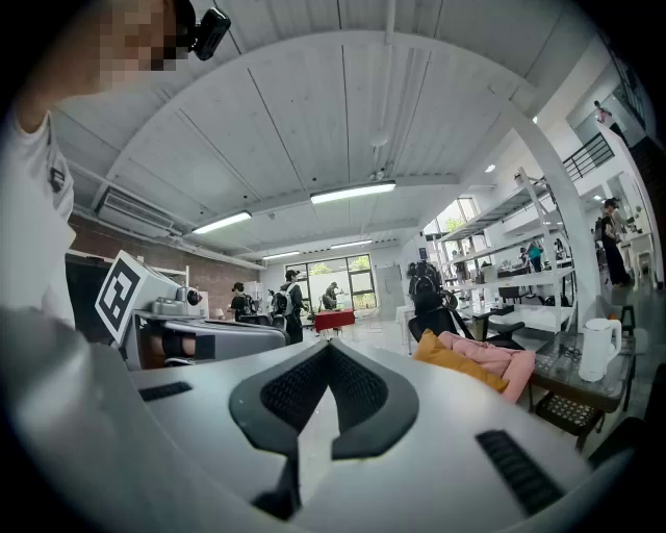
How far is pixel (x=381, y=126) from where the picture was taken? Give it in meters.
1.16 m

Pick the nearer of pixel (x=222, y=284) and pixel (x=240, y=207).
Pixel (x=240, y=207)

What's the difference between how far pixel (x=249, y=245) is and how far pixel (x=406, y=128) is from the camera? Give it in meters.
2.81 m

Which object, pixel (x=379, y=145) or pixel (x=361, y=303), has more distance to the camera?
Pixel (x=361, y=303)

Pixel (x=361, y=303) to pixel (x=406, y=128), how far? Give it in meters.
4.55 m

